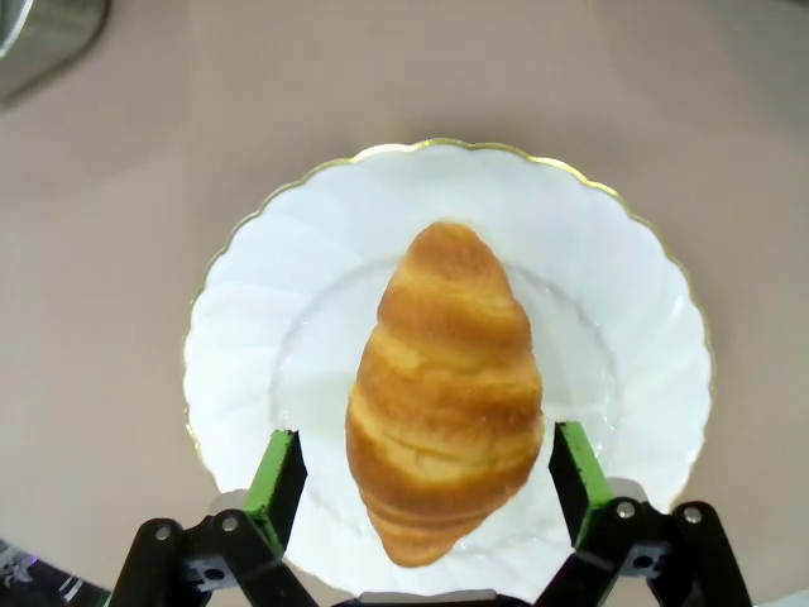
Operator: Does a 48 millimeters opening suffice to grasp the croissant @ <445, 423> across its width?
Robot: no
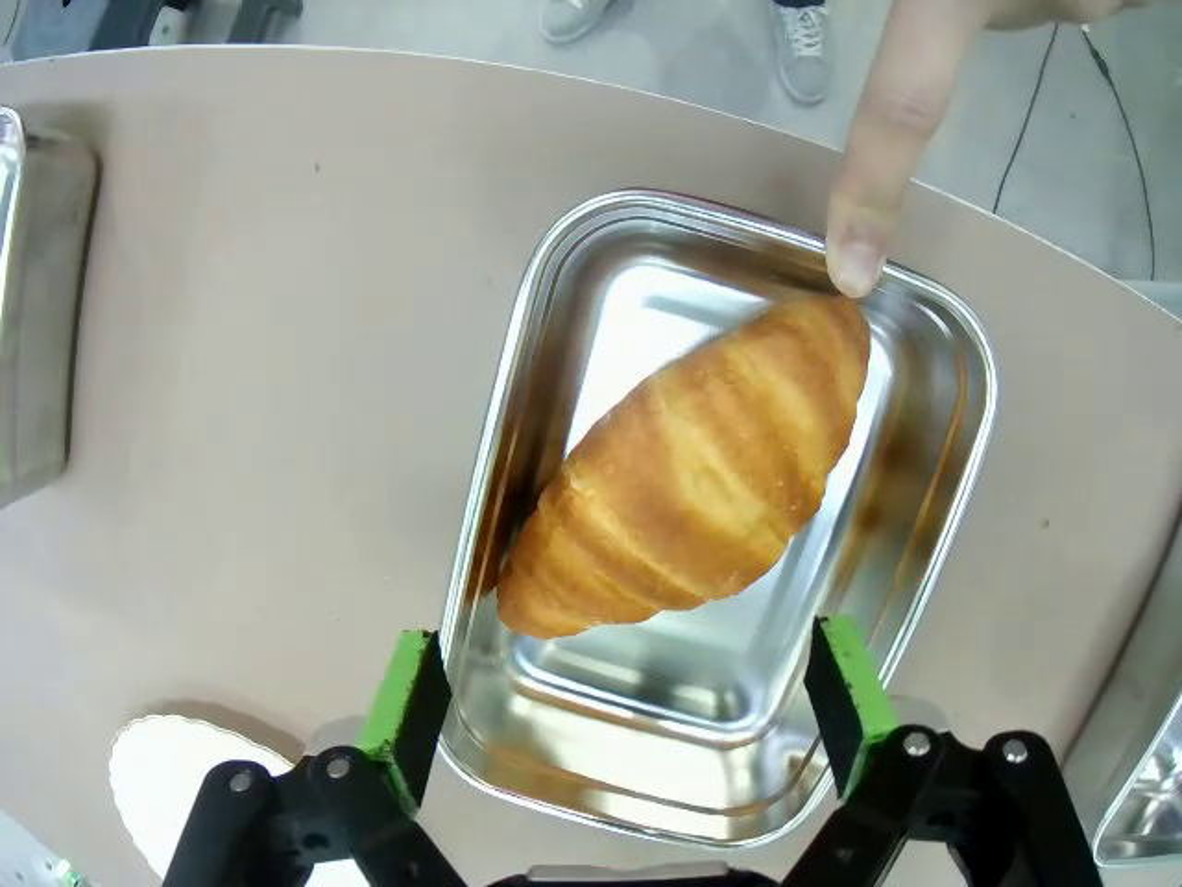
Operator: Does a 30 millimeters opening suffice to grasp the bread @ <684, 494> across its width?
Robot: no
